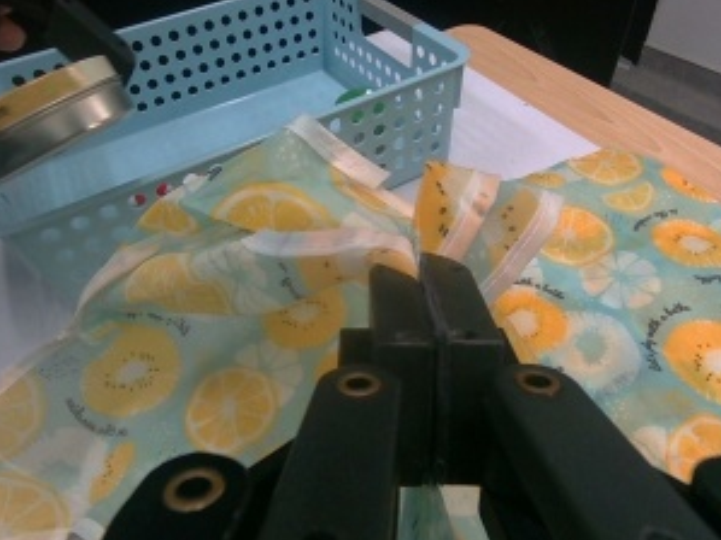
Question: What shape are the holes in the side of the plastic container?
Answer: The holes are round.

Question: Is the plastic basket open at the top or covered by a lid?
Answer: The basket is open at the top.

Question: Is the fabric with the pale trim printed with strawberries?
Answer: No, the fabric is printed with citrus slices and other round fruit slices, not strawberries.

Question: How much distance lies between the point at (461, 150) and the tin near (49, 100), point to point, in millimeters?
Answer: The straight-line distance between the point at (461, 150) and the tin near (49, 100) is 284 mm.

